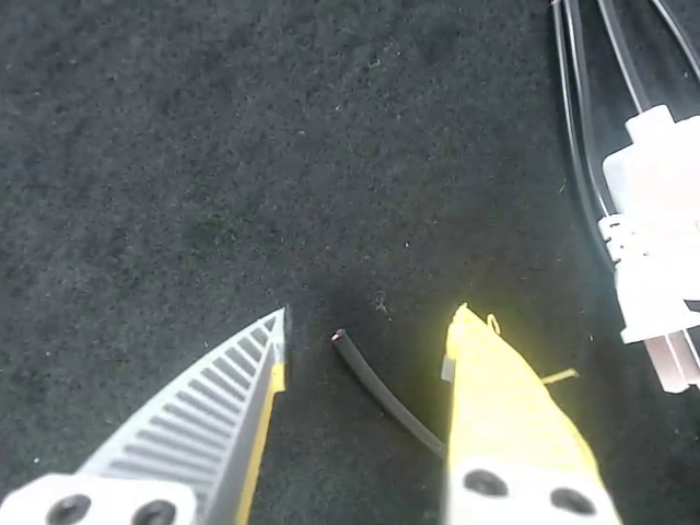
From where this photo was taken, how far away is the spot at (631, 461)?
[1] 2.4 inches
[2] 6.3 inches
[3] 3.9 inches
2
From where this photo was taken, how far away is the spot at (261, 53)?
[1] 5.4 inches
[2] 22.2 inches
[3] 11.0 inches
1
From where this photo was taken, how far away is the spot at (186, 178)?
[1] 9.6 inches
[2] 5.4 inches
2
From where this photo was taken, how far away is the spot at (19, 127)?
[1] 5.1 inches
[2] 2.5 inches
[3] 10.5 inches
1
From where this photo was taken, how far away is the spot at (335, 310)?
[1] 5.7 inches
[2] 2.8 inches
1
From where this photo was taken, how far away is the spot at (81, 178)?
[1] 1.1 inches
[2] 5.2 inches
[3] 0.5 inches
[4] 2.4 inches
2
